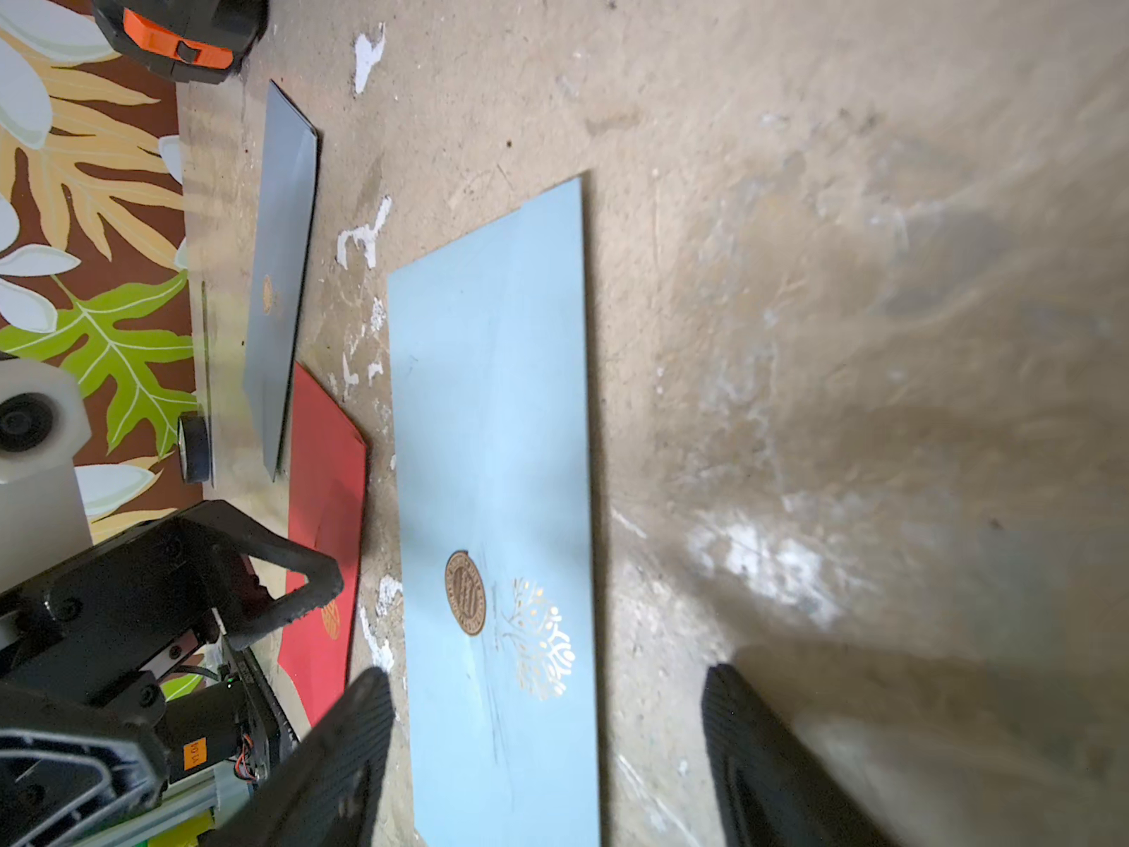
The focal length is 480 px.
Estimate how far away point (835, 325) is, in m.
0.078
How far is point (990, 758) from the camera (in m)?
0.067
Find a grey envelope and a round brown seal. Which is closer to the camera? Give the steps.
Grey envelope: at (290, 136), depth: about 27.0 cm
Round brown seal: at (464, 584), depth: about 16.5 cm
Comparison: 16.5 < 27.0
Closer to the camera: round brown seal
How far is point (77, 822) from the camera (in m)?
0.131
